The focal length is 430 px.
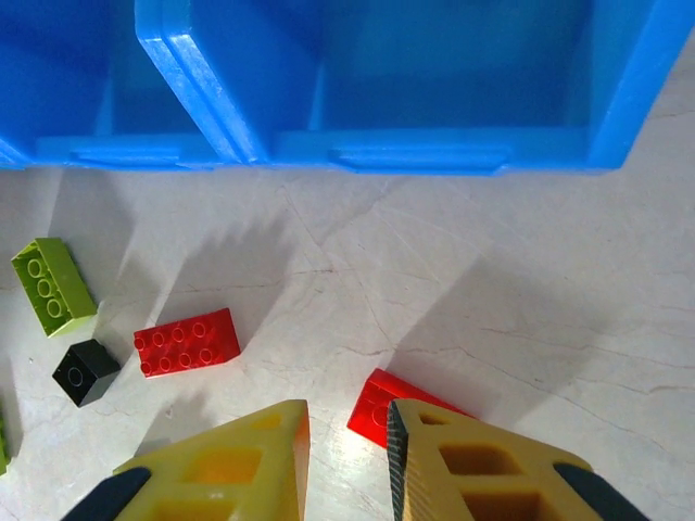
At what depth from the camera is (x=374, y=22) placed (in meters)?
0.226

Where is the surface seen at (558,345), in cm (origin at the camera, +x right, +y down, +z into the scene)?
(10.9, 4.2, 21.3)

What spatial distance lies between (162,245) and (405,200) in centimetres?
16.6

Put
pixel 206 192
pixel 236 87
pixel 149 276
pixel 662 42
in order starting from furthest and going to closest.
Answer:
pixel 149 276 > pixel 206 192 > pixel 236 87 > pixel 662 42

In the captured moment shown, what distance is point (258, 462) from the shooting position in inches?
2.71

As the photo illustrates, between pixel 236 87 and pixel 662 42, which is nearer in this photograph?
pixel 662 42

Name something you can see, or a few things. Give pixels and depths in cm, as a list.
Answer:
- blue tray (419, 152): 17.3 cm

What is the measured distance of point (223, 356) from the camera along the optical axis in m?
0.256

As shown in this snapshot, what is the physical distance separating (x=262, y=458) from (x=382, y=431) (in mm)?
171

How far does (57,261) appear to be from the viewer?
298 mm

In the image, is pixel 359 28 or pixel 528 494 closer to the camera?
pixel 528 494

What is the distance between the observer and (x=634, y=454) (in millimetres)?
207

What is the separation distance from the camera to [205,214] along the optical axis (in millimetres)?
273

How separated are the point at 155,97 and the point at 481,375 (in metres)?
0.260

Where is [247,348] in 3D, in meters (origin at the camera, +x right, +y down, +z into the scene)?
(-0.061, 0.055, 0.272)

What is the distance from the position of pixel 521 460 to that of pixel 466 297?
16.7 centimetres

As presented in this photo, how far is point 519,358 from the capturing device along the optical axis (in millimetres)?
220

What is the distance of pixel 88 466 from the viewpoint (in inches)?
12.88
